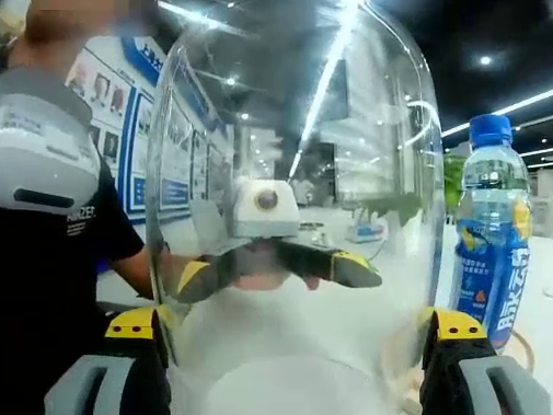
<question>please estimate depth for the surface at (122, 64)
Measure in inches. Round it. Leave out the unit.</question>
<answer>52</answer>
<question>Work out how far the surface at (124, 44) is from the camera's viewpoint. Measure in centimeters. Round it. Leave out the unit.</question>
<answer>126</answer>
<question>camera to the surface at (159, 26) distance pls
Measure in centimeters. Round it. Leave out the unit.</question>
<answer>169</answer>
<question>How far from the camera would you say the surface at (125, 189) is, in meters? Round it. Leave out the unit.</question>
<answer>1.67</answer>
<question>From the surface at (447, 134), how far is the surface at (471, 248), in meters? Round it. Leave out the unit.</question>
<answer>5.00</answer>
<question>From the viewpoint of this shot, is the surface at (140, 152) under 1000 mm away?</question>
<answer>no</answer>
